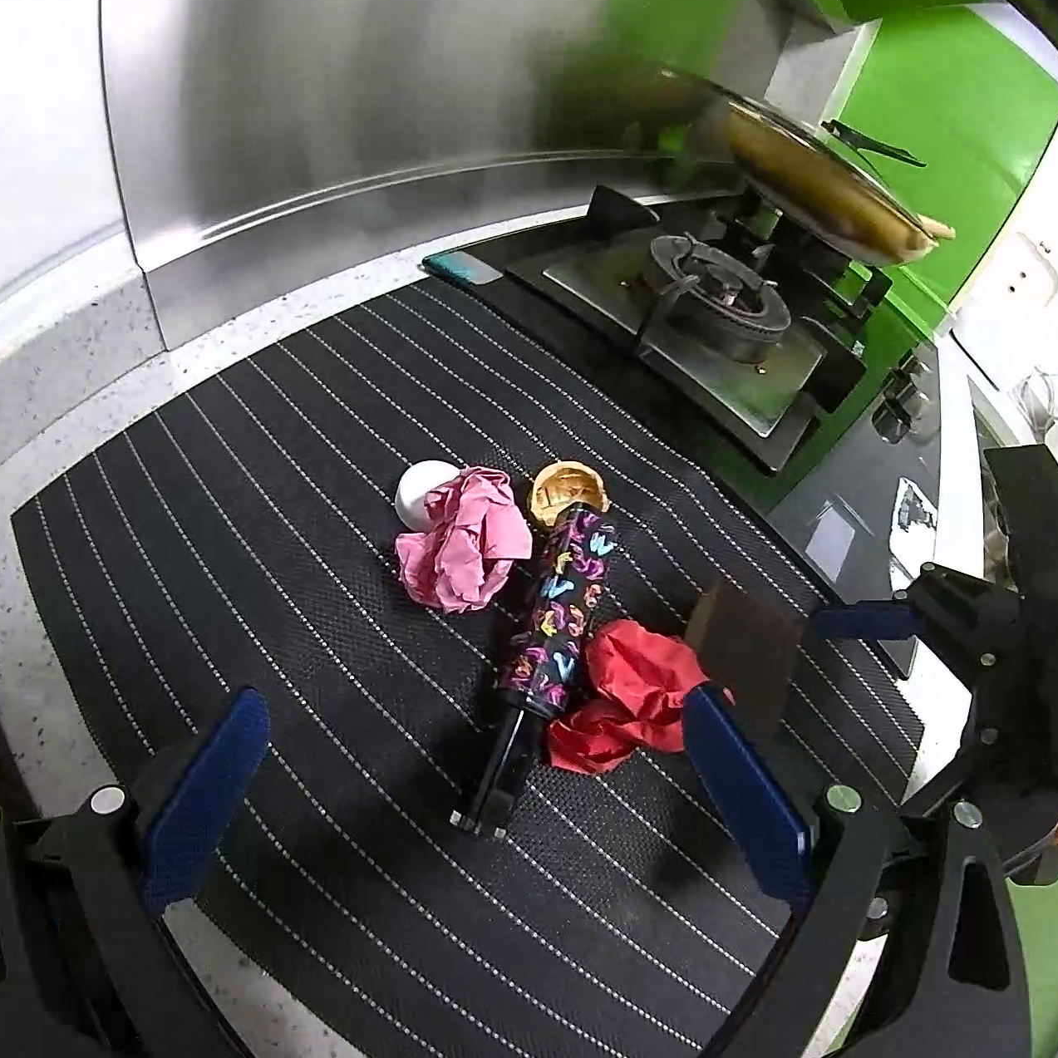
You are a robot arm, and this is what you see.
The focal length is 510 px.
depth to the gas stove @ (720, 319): 28.3 cm
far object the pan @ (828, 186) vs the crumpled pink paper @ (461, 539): the pan
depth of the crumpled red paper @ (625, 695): 15.3 cm
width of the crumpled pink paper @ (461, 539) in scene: 5.3 cm
